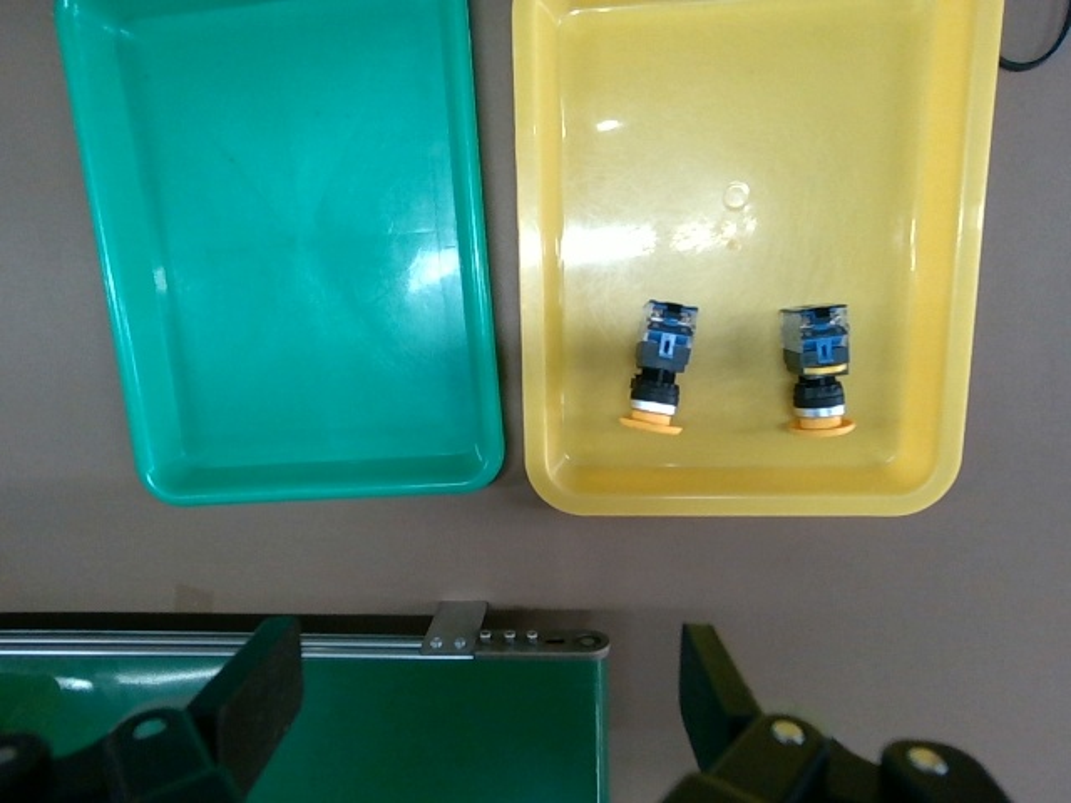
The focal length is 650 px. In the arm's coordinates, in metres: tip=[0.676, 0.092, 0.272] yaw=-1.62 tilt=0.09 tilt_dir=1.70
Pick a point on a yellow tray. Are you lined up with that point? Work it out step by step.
Yellow tray: at (742, 159)
Going straight down, the gripper lands at: (555, 444)
Error right in the image ~ 0.116 m
Error up in the image ~ 0.175 m
Image right, in the arm's axes = (cos(yaw), sin(yaw)) = (cos(-1.62), sin(-1.62)) = (-0.049, -0.999)
Image up, in the arm's axes = (-sin(yaw), cos(yaw)) = (0.999, -0.049)
Move = error right * image right + error up * image up = 0.116 * (-0.049, -0.999) + 0.175 * (0.999, -0.049) = (0.169, -0.124) m
Target = tip + move = (0.676, 0.092) + (0.169, -0.124) = (0.845, -0.032) m
Distance to move = sqrt(0.169**2 + (-0.124)**2) = 0.210 m
Lined up (within 0.02 m)? 0.210 >= 0.02, so no
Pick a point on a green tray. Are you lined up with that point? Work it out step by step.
Green tray: at (280, 154)
Going straight down, the gripper lands at: (555, 444)
Error right in the image ~ -0.176 m
Error up in the image ~ 0.189 m
Image right, in the arm's axes = (cos(yaw), sin(yaw)) = (cos(-1.62), sin(-1.62)) = (-0.049, -0.999)
Image up, in the arm's axes = (-sin(yaw), cos(yaw)) = (0.999, -0.049)
Move = error right * image right + error up * image up = -0.176 * (-0.049, -0.999) + 0.189 * (0.999, -0.049) = (0.197, 0.167) m
Target = tip + move = (0.676, 0.092) + (0.197, 0.167) = (0.873, 0.259) m
Distance to move = sqrt(0.197**2 + 0.167**2) = 0.258 m
Lined up (within 0.02 m)? 0.258 >= 0.02, so no
